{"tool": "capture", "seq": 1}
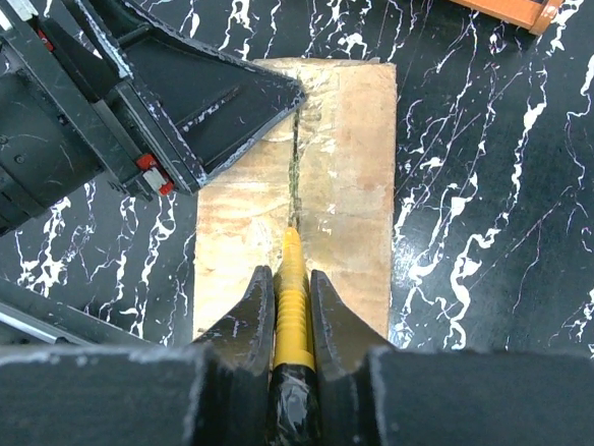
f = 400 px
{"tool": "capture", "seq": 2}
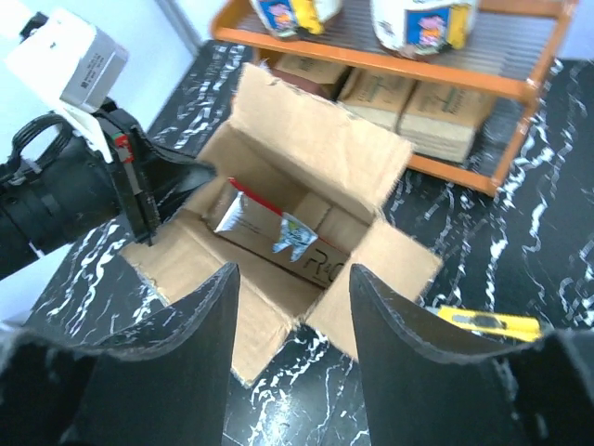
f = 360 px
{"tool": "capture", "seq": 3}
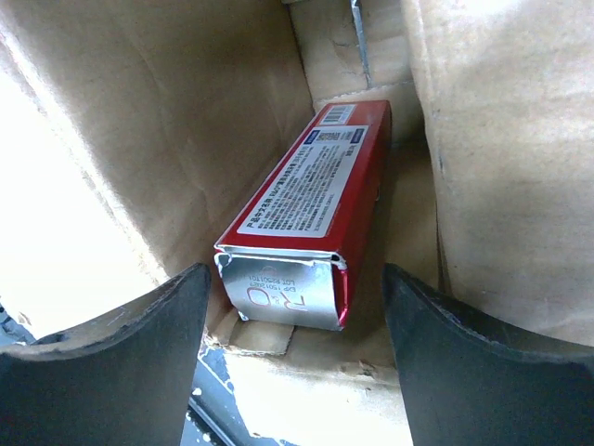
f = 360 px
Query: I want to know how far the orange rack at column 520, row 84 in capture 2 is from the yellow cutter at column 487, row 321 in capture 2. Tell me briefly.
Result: Approximately 10.8in.
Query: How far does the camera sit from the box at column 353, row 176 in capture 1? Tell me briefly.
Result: 8.0in, roughly.
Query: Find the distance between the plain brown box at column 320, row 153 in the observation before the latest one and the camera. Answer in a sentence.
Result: That's 10.9in.
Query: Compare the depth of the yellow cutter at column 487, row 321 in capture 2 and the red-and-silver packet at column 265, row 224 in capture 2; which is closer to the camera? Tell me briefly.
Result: Going with the red-and-silver packet.
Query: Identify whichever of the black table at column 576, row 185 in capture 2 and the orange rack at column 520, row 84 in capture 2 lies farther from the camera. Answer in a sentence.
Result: That would be the black table.
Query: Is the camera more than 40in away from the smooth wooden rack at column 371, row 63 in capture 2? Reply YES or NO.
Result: NO
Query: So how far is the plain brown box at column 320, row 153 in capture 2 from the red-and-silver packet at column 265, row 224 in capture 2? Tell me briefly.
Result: Looks like 4.4in.
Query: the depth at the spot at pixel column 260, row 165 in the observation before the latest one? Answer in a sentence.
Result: It's about 15.2in away.
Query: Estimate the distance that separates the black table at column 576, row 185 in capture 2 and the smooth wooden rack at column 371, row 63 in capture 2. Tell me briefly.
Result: Roughly 12.5in.
